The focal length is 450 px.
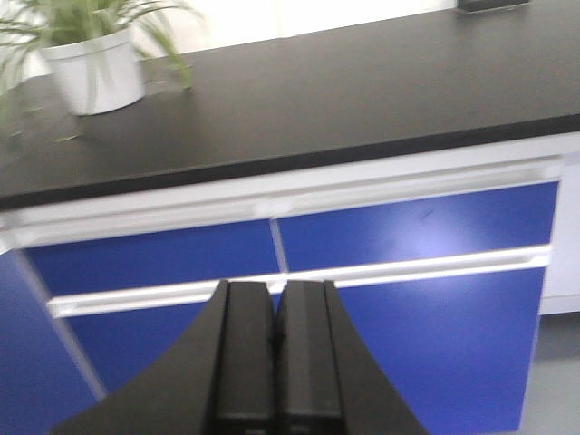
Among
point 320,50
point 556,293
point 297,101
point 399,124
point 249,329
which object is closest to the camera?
point 249,329

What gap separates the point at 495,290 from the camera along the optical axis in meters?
0.649

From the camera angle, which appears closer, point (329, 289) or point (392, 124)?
point (329, 289)

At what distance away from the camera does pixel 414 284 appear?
0.642m

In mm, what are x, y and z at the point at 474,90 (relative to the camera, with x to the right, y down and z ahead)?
(253, -139, 585)

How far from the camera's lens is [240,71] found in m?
0.886

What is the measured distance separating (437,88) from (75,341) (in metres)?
0.669

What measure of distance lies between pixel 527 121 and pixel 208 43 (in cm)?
84.4

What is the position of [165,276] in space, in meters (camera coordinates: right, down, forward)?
(-0.166, 0.116, 0.653)

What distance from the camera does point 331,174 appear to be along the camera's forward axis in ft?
1.756

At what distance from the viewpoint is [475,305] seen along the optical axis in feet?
2.185

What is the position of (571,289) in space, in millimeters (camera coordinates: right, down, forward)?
(835, 265, 1290)

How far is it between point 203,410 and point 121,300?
0.650 m

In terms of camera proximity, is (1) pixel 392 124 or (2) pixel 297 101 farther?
(2) pixel 297 101

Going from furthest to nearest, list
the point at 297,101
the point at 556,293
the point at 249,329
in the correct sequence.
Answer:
the point at 556,293 > the point at 297,101 > the point at 249,329

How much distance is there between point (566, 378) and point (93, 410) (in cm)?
147.3

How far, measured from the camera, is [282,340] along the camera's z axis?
0.095m

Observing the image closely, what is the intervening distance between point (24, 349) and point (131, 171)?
0.381 metres

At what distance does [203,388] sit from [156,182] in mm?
496

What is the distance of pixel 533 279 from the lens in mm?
638

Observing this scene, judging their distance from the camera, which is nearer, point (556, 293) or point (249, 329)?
point (249, 329)

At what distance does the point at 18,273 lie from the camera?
2.140 feet

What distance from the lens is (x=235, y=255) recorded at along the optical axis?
628 millimetres
